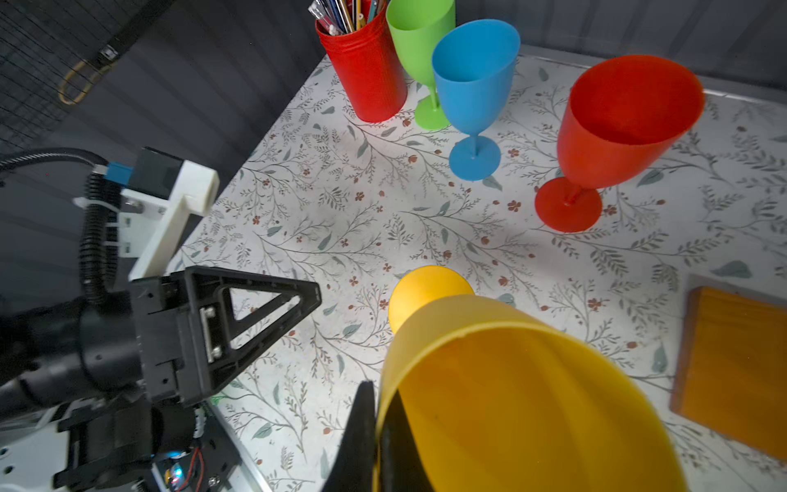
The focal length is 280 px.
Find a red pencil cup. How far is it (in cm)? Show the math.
Pixel: (362, 53)
Edge pixels: (355, 32), (377, 122)
Apparent size = sqrt((377 - 355)^2 + (122 - 32)^2) = 93 px
Real size ≈ 14.2 cm
Distance from the camera = focal length * real size / apparent size = 280 * 14.2 / 93 = 42.8 cm
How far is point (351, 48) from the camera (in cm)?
38.5
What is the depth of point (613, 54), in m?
0.424
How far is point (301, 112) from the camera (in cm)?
58.2
